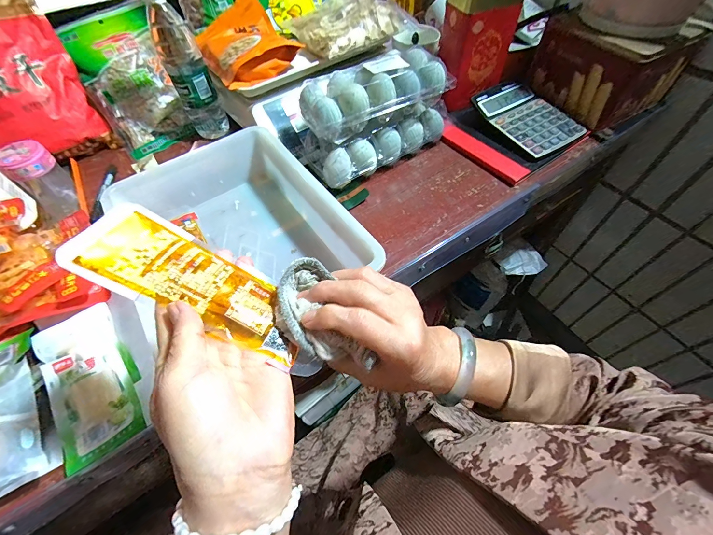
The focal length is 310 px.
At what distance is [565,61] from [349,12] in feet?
1.334

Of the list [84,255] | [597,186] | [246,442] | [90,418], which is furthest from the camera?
[597,186]

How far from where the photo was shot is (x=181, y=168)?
48.2 cm

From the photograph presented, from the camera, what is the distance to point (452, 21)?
1.786 ft

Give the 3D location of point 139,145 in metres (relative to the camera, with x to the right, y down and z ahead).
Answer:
(-0.415, -0.233, 0.601)

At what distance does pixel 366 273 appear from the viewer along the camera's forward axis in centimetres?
23.2

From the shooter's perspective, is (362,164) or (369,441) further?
(369,441)

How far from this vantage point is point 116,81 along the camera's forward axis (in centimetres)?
58.5

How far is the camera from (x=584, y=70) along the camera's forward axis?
22.02 inches

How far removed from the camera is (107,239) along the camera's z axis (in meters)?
0.208

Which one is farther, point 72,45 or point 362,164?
point 72,45

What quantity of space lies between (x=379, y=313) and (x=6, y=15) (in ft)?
2.499

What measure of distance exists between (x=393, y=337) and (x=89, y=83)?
75.9 cm

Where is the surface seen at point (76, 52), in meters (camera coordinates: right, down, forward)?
(-0.515, -0.396, 0.579)

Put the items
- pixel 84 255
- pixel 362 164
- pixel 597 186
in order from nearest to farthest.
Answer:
pixel 84 255 → pixel 362 164 → pixel 597 186

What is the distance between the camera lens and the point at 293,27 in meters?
0.600

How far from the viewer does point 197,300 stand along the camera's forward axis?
0.209 meters

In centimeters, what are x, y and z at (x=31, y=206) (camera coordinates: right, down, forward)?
(-50.2, -9.3, 48.5)

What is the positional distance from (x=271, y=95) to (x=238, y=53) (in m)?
0.071

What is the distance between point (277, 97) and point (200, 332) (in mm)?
464

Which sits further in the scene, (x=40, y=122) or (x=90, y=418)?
(x=40, y=122)

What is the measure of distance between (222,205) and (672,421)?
22.03 inches

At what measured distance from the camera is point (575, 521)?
0.161m
